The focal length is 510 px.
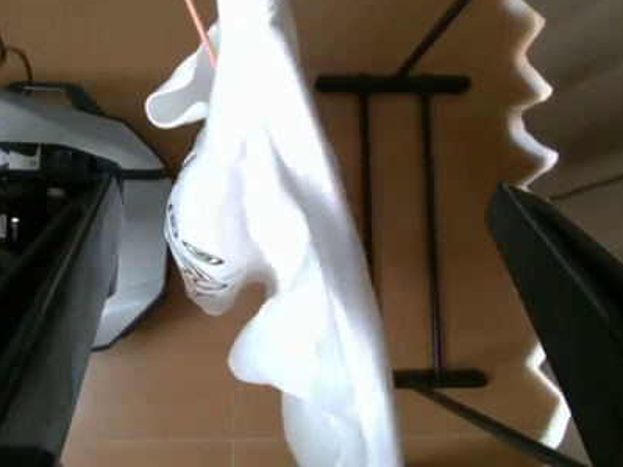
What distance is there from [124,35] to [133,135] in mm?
391

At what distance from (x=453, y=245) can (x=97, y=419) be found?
1.000 meters

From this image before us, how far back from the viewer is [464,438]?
4.292ft

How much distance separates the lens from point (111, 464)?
1.181 m

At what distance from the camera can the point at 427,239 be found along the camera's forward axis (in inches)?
52.74

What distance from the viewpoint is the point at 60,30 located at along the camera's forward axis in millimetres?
1214

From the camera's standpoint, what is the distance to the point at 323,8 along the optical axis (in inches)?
53.57

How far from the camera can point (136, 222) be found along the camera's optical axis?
0.986m

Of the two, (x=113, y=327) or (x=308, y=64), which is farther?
(x=308, y=64)

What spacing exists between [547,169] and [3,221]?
4.307 ft

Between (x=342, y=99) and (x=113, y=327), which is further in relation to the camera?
(x=342, y=99)

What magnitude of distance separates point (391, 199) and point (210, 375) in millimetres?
648

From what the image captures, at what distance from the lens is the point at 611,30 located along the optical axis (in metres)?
1.099

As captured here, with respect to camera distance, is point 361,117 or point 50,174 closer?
point 50,174

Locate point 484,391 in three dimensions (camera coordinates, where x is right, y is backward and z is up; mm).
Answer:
(441, -1321, -403)

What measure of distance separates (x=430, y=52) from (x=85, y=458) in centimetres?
137.6

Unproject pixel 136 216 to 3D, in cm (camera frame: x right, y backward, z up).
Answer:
(-35.1, -98.5, 3.4)

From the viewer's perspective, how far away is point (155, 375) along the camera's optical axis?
48.06 inches

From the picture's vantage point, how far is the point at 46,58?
1.202m

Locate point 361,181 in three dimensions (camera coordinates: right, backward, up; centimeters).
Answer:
(13.0, -133.4, 13.5)

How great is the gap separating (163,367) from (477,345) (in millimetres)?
801
